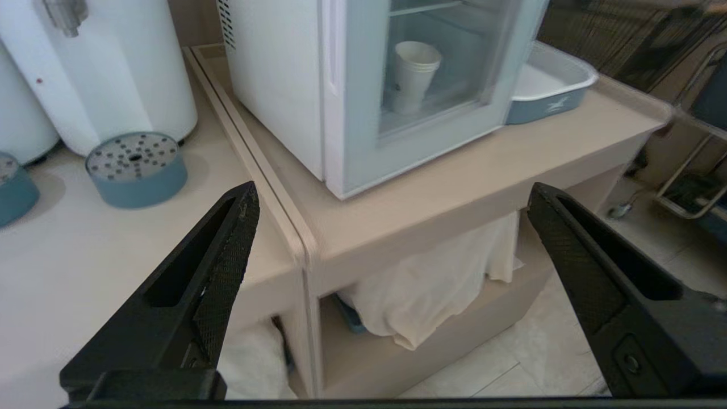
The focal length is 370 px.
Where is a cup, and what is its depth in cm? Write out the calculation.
Position in the image: (417, 55)
Edges: (415, 112), (418, 42)
Span in pixels = √((418 - 415)² + (112 - 42)²) = 70 px
Physical span ≈ 10.9 cm
Distance = focal length · physical span / span in pixels = 370 · 10.9 / 70 = 57.6 cm
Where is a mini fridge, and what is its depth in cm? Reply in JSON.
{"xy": [375, 78], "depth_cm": 43.6}
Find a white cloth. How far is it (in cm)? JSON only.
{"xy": [422, 291], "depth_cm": 90.1}
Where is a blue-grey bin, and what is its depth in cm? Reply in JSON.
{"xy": [556, 78], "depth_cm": 90.7}
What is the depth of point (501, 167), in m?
0.64
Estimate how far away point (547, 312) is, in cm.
146.0
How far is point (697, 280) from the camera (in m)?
1.70
